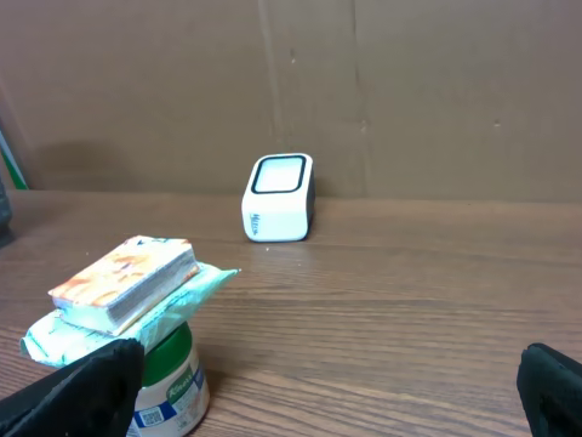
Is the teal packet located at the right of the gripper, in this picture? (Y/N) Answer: N
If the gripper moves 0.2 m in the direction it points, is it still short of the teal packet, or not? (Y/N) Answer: N
